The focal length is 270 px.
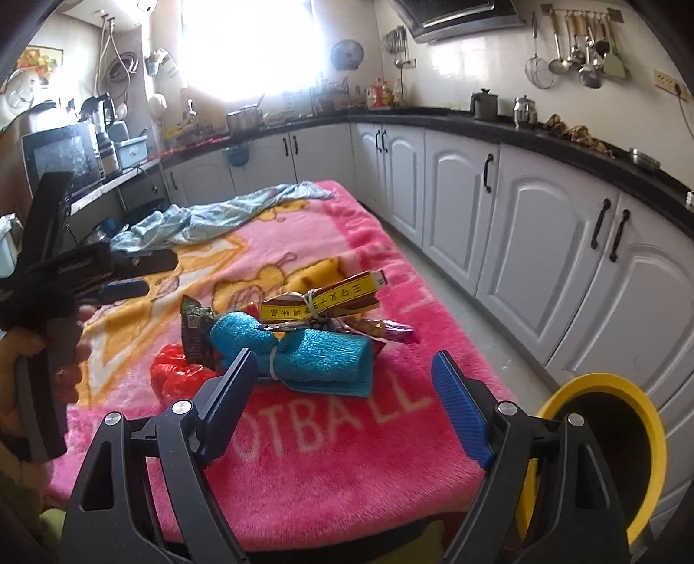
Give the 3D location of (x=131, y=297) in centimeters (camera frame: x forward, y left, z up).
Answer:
(21.5, 22.4, -1.3)

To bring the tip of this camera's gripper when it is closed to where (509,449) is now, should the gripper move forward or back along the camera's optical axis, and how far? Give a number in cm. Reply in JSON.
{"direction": "back", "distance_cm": 7.3}

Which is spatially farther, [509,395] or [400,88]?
[400,88]

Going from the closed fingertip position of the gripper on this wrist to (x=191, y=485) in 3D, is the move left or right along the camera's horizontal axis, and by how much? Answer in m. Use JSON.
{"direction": "left", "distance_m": 0.040}

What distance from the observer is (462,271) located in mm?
1022

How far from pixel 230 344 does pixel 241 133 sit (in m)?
1.658

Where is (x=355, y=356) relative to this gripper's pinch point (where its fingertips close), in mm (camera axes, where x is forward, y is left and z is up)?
(87, -8, -23)

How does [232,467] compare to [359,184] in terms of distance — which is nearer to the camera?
[232,467]

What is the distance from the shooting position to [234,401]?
0.093m

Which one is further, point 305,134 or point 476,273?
point 305,134

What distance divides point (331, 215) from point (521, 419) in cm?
53.1

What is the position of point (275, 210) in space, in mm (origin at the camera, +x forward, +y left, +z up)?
(625, 171, 184)

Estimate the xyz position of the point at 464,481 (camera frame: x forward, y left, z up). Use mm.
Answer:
(150, -93, -152)

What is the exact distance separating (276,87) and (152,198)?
1276mm

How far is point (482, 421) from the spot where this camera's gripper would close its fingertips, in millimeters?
73

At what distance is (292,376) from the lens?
22.8 centimetres

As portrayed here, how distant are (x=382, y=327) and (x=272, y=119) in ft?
6.618

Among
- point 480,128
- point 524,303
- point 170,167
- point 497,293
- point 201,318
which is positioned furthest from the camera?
point 170,167

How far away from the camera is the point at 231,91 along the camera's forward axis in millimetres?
1539

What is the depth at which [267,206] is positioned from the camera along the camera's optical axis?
63.7 centimetres

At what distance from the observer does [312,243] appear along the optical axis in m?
0.460

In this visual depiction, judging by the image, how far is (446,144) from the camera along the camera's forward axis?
0.847 meters

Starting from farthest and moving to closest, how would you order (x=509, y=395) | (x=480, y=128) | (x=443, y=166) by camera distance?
(x=443, y=166), (x=480, y=128), (x=509, y=395)

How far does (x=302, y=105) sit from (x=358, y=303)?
7.172 feet

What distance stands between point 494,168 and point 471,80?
0.967m

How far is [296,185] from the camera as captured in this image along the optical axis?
2.501 feet

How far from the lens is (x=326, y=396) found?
231 millimetres
